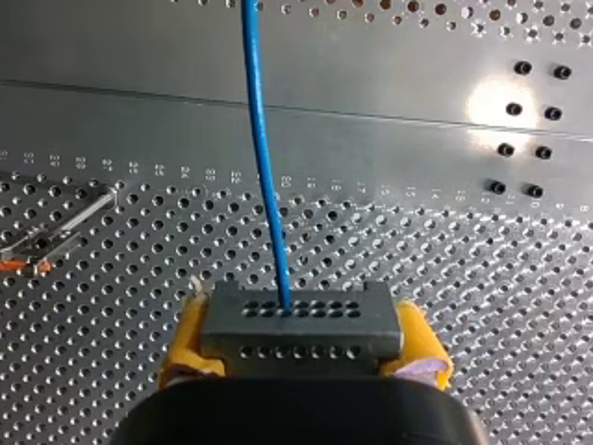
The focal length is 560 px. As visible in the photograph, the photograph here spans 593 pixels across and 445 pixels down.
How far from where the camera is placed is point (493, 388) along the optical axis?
49.7 centimetres

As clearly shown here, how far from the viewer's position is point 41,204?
0.444 metres

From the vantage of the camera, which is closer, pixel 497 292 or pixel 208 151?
pixel 208 151

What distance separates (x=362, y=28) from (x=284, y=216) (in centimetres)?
15.3

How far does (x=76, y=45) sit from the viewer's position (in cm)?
41.2

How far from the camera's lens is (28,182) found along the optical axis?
43.9 cm

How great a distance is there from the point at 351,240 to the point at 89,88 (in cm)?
23.4

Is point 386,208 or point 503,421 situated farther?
point 503,421

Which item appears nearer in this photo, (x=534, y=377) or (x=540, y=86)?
(x=540, y=86)

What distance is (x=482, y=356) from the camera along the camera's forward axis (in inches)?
19.21

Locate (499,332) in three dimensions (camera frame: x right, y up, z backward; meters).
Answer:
(0.175, -0.095, -0.482)

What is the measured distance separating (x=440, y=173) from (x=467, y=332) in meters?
0.144

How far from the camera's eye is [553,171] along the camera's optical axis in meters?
0.443

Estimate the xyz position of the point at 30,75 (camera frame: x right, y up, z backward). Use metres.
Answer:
(-0.197, 0.109, -0.417)

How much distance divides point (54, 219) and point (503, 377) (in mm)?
405

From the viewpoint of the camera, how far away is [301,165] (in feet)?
1.440

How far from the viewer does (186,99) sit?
426mm
